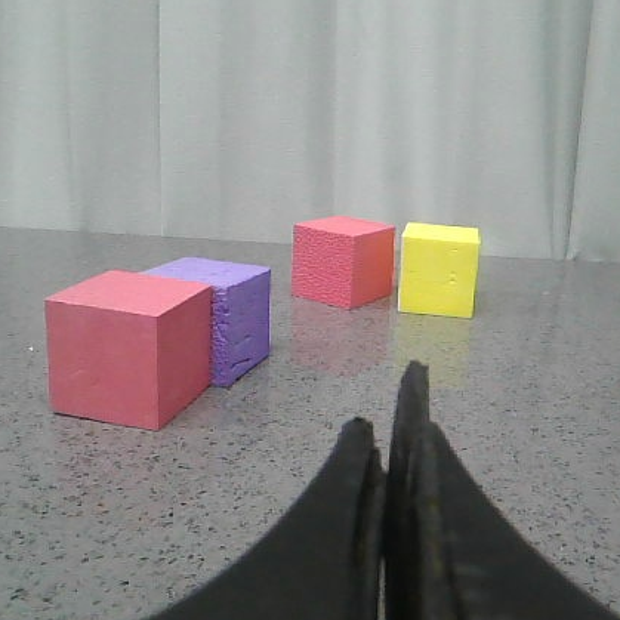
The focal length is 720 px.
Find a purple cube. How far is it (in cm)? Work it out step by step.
Location: (241, 284)
Opposite edges: (199, 258), (261, 360)
Apparent size = sqrt((261 - 199)^2 + (360 - 258)^2) = 119 px
Physical size ≈ 7.4 cm
Distance from the camera = focal length * physical size / apparent size = 720 * 7.4 / 119 = 44.8 cm
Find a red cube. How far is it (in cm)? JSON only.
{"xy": [126, 333], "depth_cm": 35.1}
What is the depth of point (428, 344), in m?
0.514
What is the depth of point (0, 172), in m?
0.766
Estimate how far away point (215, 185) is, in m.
0.775
